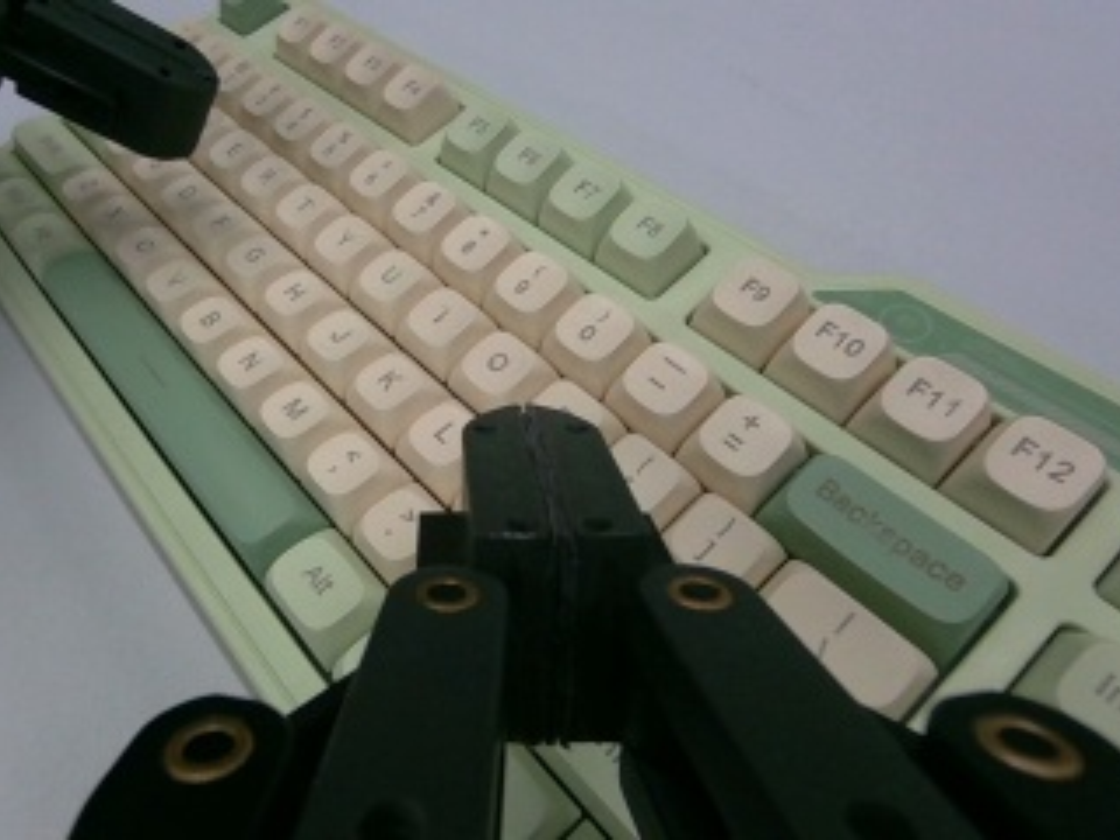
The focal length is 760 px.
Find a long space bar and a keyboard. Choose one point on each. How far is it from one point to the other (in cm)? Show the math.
Long space bar: pixel (260, 509), depth ≈ 15.1 cm
Keyboard: pixel (393, 271), depth ≈ 17.9 cm
Gap in the image plane ≈ 5.8 cm
Depth gap = 17.9 - 15.1 = 2.8 cm
Total distance = sqrt(gap in the image plane^2 + depth gap^2) = sqrt(5.8^2 + 2.8^2) = 6.4 cm
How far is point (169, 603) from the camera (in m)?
0.17
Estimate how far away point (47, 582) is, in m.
0.18
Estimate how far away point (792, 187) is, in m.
0.22
